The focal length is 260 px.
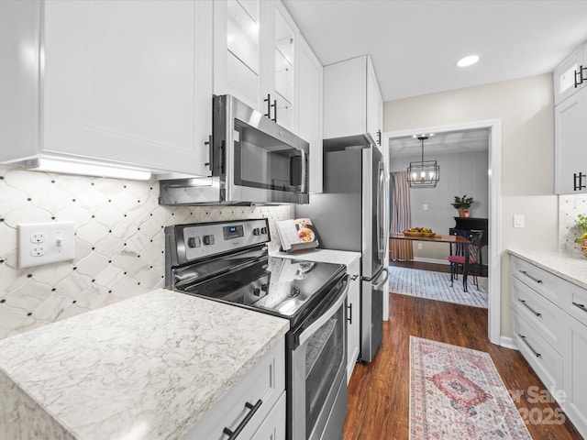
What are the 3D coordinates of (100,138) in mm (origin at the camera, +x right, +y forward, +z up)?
(-463, 614, 194)

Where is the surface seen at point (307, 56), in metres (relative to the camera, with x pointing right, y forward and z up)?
(0.10, 1.85, 1.18)

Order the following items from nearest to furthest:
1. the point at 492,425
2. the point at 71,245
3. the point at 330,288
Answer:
the point at 71,245 < the point at 330,288 < the point at 492,425

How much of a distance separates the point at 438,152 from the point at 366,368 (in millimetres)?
5300

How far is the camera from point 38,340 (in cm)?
70

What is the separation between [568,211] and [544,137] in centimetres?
68

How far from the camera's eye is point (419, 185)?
514cm

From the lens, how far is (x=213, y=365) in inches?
22.8

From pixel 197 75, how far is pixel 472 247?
5.21 m

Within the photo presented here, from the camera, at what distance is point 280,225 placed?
1.95m

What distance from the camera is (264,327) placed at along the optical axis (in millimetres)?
756

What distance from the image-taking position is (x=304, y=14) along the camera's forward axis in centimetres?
160

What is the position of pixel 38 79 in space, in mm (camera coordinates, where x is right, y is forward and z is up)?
(-518, 520, 286)

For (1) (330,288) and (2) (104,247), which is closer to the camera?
(2) (104,247)

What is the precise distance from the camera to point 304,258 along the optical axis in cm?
177

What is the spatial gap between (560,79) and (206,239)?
10.1 ft

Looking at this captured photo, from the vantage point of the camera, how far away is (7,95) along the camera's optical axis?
0.57 m

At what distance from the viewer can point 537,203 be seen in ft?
7.54

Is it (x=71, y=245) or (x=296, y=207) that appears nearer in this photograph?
(x=71, y=245)

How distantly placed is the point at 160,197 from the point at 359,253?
1.45 m

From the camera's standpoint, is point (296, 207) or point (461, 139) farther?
point (461, 139)

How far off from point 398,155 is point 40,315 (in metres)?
6.37

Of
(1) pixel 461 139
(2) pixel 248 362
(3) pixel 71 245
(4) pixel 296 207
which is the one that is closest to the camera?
(2) pixel 248 362
